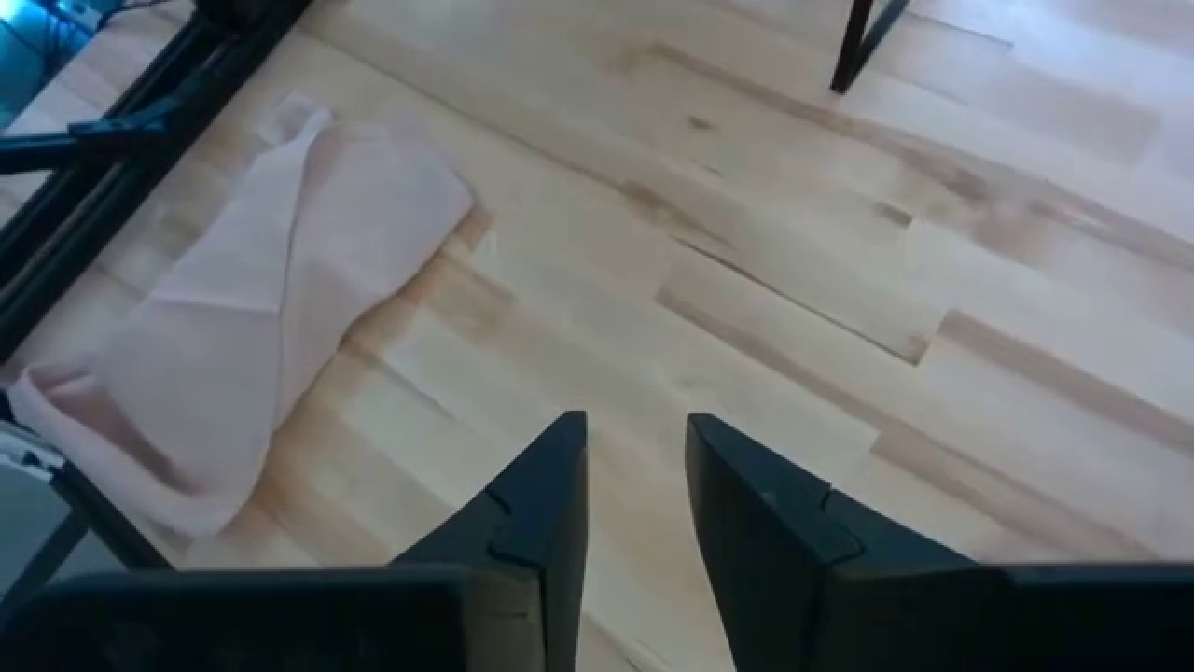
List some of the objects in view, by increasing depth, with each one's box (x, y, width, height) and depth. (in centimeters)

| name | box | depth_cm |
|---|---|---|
| black metal leg | [830, 0, 80, 93] | 37.1 |
| pink cloth | [9, 101, 463, 435] | 37.7 |
| black metal leg | [0, 511, 88, 101] | 41.7 |
| black metal leg | [50, 463, 122, 106] | 41.9 |
| black metal leg | [0, 0, 313, 362] | 47.8 |
| black metal frame | [0, 0, 312, 603] | 48.3 |

